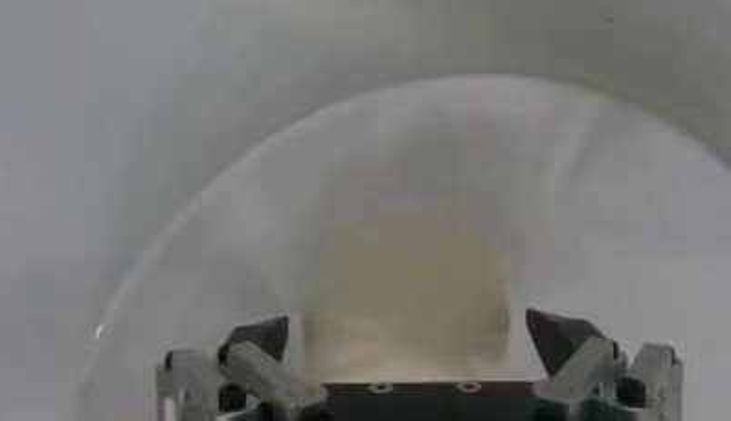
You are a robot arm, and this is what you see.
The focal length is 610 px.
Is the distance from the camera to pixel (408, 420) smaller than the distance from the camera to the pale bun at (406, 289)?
yes
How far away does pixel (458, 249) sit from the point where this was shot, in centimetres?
24.1 cm
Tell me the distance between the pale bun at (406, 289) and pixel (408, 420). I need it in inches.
3.6 in
